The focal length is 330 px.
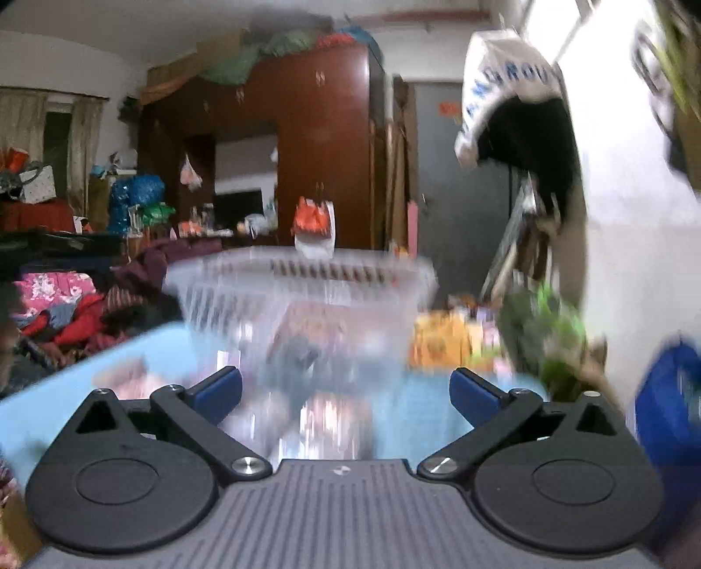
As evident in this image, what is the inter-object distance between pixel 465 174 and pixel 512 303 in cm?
190.2

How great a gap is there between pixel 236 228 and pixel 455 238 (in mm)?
1940

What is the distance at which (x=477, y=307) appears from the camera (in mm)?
1559

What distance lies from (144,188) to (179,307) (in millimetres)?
2395

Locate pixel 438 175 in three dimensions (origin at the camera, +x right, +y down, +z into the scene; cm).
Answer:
(71.8, -93.0, 241.0)

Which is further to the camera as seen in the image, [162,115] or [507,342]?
[162,115]

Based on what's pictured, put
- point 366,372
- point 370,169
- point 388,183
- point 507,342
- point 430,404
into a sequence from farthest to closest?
1. point 388,183
2. point 370,169
3. point 507,342
4. point 430,404
5. point 366,372

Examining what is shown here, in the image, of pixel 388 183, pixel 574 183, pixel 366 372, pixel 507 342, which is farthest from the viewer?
pixel 388 183

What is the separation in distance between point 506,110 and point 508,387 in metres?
1.045

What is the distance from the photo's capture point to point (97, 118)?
2542 millimetres

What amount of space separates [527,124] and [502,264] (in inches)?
34.52

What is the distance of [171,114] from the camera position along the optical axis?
2.660 meters

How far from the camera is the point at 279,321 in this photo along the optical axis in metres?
0.285

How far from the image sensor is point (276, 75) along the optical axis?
226.8 centimetres

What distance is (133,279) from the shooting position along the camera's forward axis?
3.210ft

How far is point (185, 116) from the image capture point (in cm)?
262.3

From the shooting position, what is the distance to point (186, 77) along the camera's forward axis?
2.504 meters

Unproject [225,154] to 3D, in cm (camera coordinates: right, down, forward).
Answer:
(-129.0, -146.5, 307.8)

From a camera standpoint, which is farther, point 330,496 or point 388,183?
point 388,183

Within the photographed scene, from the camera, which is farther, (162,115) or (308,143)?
(162,115)

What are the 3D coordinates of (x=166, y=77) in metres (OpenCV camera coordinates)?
(-1.974, -2.346, 2.582)

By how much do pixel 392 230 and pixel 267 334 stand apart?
240.9 centimetres

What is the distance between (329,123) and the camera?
2.255 meters
